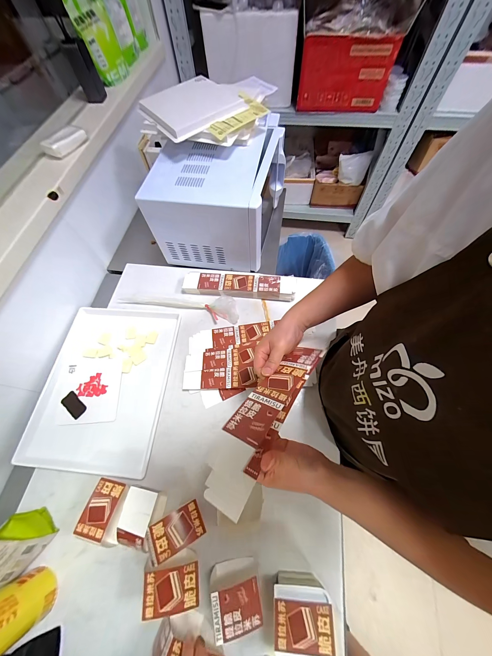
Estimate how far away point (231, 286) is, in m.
0.702
